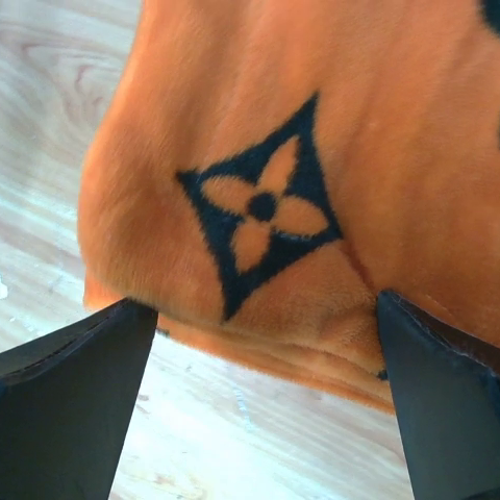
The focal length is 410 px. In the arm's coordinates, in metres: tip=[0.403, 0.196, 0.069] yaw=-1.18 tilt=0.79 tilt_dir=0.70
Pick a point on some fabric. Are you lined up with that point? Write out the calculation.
Fabric: pixel (297, 158)
Going straight down, the gripper lands at: (265, 300)
Offset right in the image ≈ 0.014 m
Offset up in the image ≈ 0.049 m
Image right, in the arm's axes = (cos(yaw), sin(yaw)) = (cos(-1.18), sin(-1.18)) = (0.381, -0.925)
Image up, in the arm's axes = (-sin(yaw), cos(yaw)) = (0.925, 0.381)
Move = offset right × image right + offset up × image up = 0.014 × (0.381, -0.925) + 0.049 × (0.925, 0.381) = (0.051, 0.006) m
Goal = tip + move = (0.403, 0.196) + (0.051, 0.006) = (0.454, 0.202) m
Distance to move = √(0.051² + 0.006²) = 0.051 m
Lined up (within 0.02 m)? 0.051 ≥ 0.02, so no
